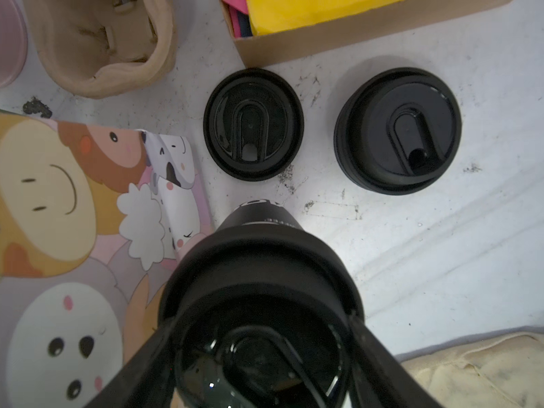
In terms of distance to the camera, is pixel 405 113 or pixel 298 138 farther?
pixel 298 138

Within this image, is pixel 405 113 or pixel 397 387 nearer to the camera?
pixel 397 387

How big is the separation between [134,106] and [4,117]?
0.133m

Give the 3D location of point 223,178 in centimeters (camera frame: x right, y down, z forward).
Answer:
(-4.7, -2.3, 21.5)

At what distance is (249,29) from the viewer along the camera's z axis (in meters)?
0.153

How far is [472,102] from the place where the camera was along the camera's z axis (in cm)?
19.2

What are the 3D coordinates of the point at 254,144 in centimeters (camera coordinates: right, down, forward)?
(-1.5, -4.7, 19.2)

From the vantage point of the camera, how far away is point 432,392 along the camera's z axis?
0.234 metres

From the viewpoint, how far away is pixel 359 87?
17.7cm

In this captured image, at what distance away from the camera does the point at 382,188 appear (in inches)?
7.31

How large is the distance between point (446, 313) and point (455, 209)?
0.093 meters

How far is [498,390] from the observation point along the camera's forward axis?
225mm

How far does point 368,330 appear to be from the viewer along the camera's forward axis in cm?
8.4

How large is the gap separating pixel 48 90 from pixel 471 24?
14.71 inches

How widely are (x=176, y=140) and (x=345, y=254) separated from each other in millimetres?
182

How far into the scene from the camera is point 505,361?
21.9 cm

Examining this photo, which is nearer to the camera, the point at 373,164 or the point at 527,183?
the point at 373,164

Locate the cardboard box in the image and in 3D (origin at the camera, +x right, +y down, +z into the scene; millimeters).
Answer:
[343,43], at (56, -120, 182)
